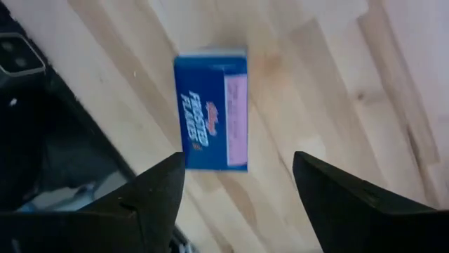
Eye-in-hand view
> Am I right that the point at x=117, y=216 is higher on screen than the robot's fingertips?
No.
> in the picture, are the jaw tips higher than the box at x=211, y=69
No.
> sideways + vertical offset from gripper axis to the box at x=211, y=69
Move the gripper 1.7 centimeters left and 4.0 centimeters up.
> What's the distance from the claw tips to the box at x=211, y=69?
Looks like 5.2 centimeters.
